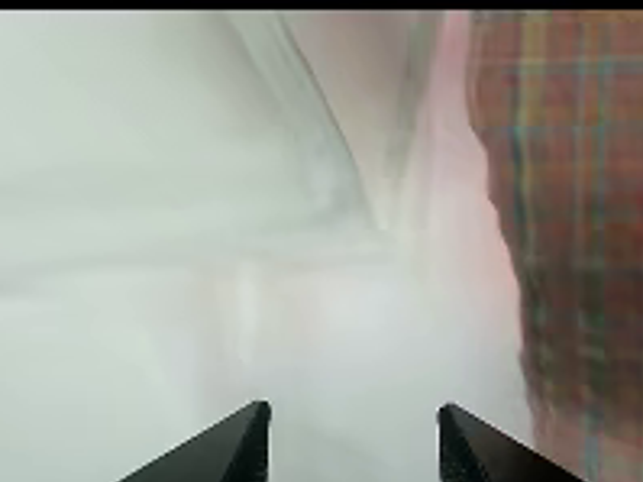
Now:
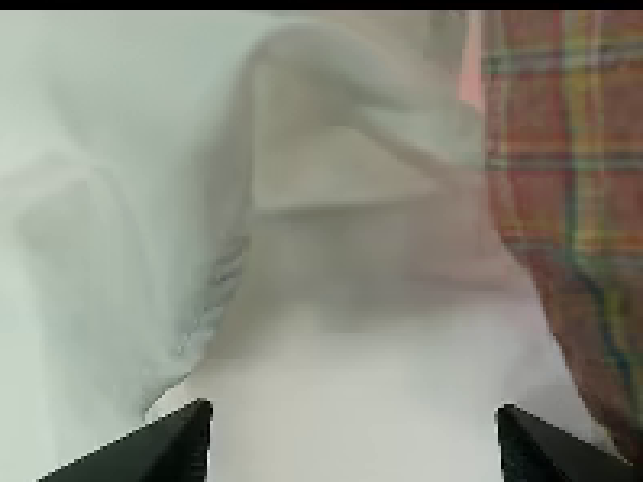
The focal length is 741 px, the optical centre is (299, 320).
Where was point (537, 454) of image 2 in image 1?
on the gripper
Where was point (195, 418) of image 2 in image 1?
on the gripper
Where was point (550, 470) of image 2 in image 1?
on the gripper
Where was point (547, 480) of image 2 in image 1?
on the gripper
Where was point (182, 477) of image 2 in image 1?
on the gripper
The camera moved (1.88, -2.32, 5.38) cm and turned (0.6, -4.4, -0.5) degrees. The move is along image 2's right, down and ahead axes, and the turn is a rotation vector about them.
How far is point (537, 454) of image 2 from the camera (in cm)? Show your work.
In image 1: it moves with the camera, so can't triangulate
Depth by eye ≈ 15.0 cm
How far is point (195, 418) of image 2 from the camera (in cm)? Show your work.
In image 1: it moves with the camera, so can't triangulate
Depth by eye ≈ 16.0 cm
